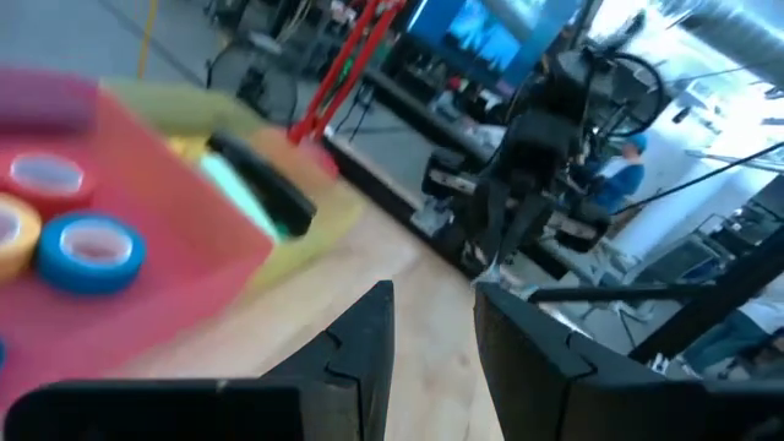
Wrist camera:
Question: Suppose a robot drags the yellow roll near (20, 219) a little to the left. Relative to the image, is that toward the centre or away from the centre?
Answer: Away from the centre.

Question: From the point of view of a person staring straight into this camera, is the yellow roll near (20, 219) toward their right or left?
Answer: Right.

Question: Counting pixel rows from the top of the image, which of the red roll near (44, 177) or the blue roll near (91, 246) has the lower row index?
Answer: The red roll.

